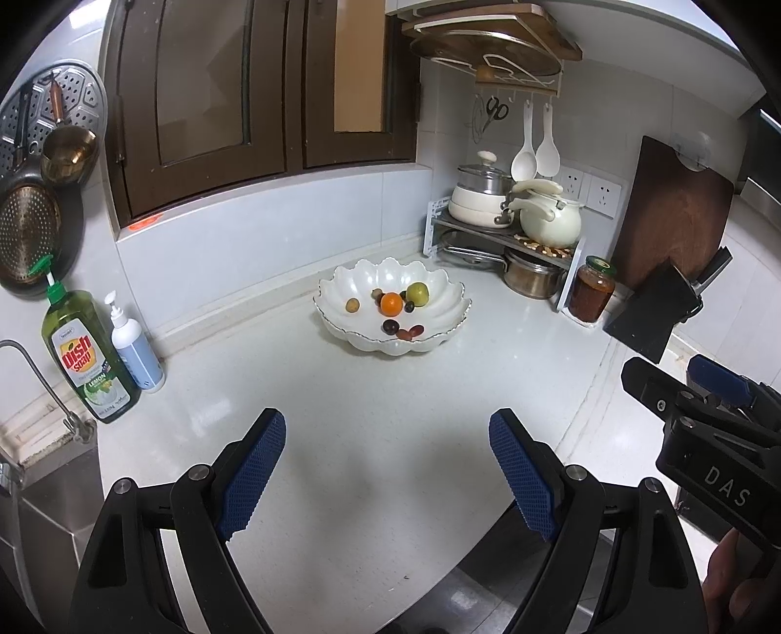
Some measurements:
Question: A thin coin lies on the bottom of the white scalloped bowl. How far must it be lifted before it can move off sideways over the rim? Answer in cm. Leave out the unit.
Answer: 5.8

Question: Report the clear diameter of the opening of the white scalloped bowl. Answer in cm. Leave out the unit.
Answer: 26.5

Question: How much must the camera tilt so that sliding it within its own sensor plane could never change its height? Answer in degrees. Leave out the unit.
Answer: 55

